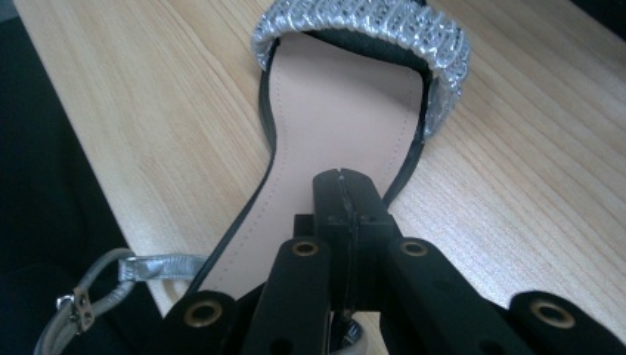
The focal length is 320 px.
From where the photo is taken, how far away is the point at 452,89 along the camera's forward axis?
0.380ft

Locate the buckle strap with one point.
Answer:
[111,286]

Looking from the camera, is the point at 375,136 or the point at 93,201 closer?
the point at 375,136

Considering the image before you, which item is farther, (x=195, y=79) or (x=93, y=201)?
(x=93, y=201)

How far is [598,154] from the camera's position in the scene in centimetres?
14.7

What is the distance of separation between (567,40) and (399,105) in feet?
0.320

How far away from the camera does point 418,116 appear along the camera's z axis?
0.154 m

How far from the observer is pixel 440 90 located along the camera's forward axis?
0.127 metres

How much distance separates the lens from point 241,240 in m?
0.127

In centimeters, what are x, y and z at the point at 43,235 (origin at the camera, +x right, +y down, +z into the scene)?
(-16.8, 3.7, 19.9)

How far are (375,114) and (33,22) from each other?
23.0cm

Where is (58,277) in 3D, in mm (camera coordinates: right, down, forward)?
(-151, 59, 189)

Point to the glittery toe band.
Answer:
(369,24)

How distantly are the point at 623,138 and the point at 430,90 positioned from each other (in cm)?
9.2

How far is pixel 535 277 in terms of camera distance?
13.5cm

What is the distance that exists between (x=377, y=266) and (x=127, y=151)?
0.503 feet

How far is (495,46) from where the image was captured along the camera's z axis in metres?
0.168

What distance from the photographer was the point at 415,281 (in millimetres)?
61
